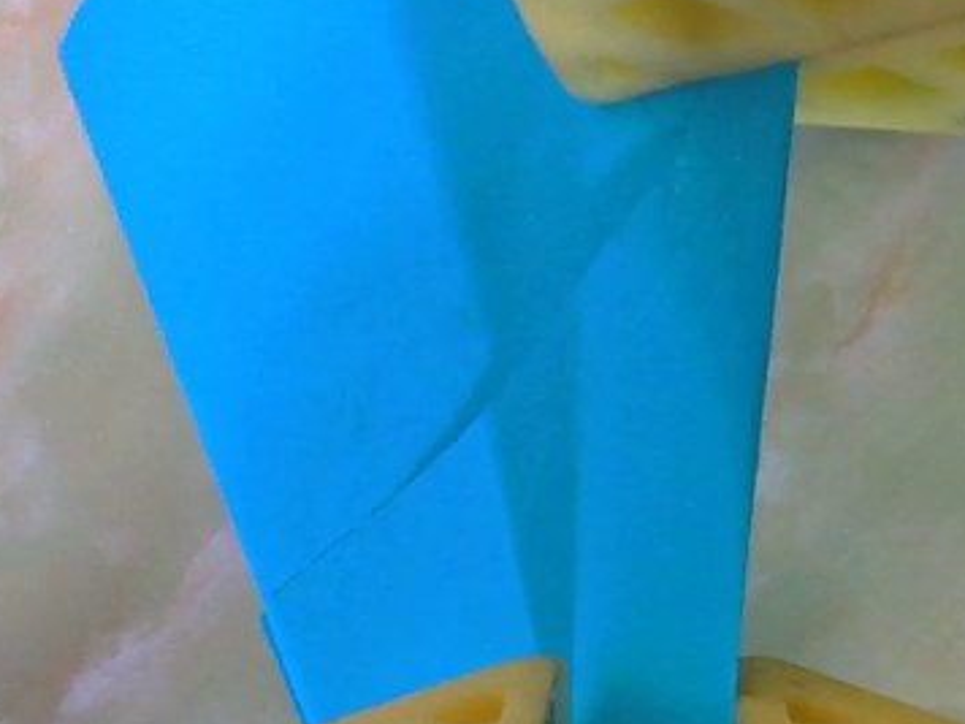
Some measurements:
Vertical direction from the gripper's centerline to the blue paper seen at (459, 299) in wrist view: up
forward distance from the fingertips along the gripper's axis to the blue paper: 3.5 centimeters
the blue paper left-right relation to gripper: left
